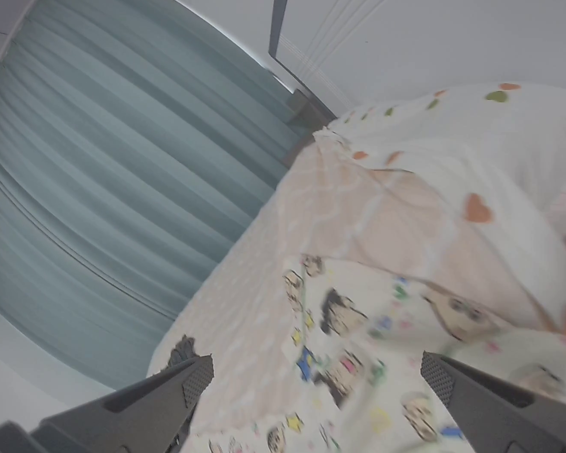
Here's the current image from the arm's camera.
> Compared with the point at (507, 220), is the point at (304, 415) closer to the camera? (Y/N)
N
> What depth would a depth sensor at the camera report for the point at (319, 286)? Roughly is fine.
It's about 8 inches away.
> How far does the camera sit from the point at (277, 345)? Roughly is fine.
Maybe 13 inches.
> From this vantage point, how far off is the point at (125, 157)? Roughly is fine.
Around 47 inches.
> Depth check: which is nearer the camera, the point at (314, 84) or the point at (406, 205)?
The point at (406, 205) sits closer.
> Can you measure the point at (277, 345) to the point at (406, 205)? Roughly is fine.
About 12 inches apart.
